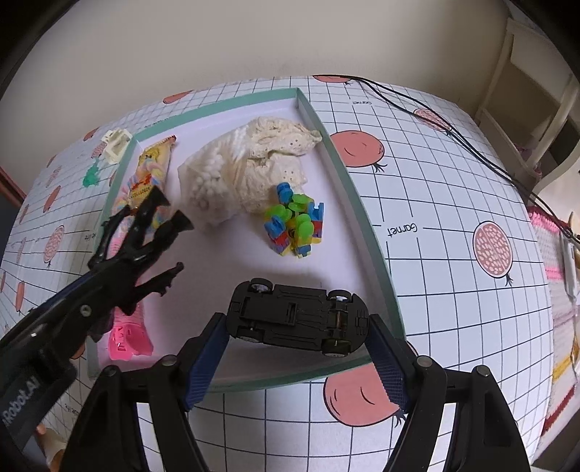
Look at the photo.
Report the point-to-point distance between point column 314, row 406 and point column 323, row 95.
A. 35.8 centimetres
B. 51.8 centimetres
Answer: A.
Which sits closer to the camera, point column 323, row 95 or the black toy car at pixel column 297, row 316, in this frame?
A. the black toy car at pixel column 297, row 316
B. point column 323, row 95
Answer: A.
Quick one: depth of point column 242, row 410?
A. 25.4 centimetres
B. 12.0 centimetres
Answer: B.
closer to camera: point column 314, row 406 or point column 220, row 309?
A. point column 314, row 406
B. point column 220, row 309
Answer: A.
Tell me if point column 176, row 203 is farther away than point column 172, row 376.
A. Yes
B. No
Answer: A.
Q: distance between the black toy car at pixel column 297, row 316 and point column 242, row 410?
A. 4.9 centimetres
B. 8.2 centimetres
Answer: B.
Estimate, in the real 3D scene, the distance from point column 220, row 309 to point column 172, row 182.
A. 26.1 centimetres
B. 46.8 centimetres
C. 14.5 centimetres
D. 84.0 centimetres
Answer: C.
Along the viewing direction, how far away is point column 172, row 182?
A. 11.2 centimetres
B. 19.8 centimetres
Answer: B.
